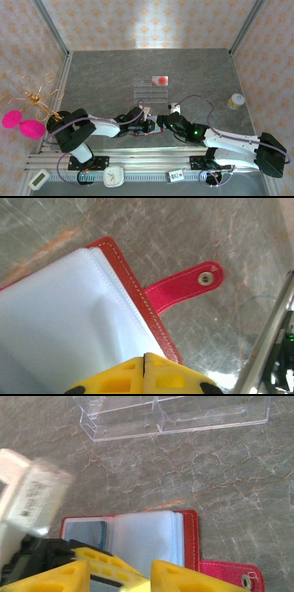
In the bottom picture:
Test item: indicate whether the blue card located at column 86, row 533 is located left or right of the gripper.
Left

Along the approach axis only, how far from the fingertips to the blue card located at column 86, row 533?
121 mm

